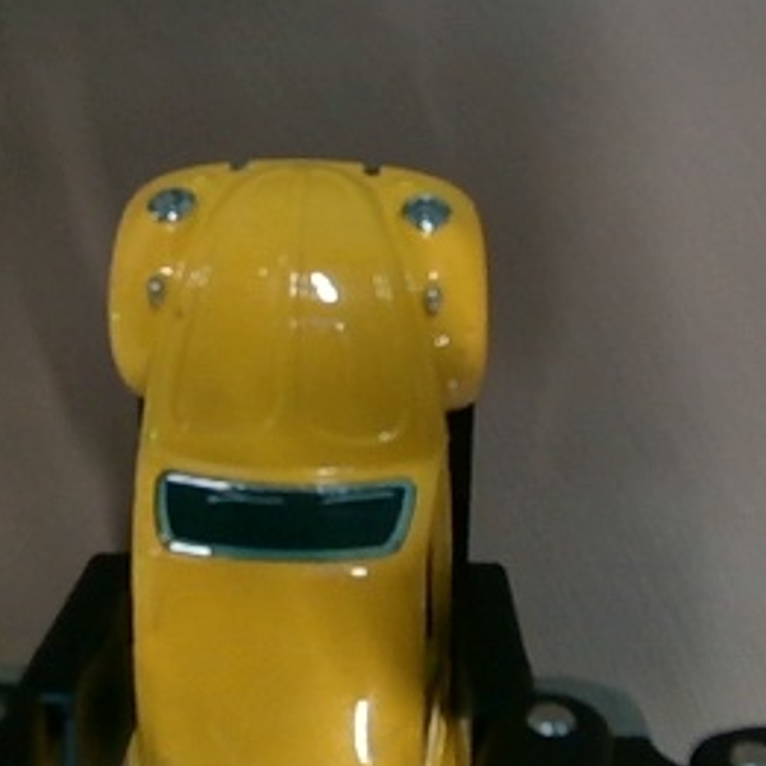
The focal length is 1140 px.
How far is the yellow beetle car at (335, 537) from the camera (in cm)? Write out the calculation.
True span ≈ 3.8 cm
Edges: (133, 537), (453, 537)
Span in pixels = 453 - 133 = 320 px
Distance = focal length × true span / span in pixels = 1140 × 3.8 / 320 = 13.5 cm
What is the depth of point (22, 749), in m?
0.110
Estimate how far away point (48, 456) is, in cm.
18.5
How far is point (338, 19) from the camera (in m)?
0.167
